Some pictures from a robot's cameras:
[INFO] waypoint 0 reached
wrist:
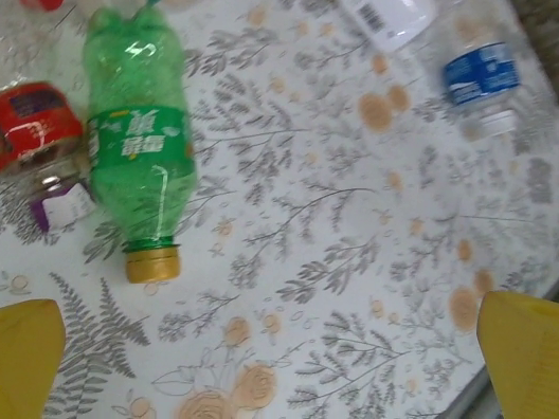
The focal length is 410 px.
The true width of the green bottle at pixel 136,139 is 0.053 metres.
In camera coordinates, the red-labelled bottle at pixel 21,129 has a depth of 0.200 metres.
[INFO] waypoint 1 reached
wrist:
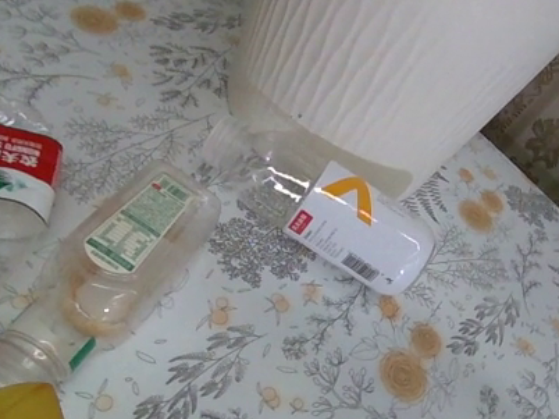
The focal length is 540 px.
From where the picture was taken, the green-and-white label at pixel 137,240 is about 0.304 metres away.
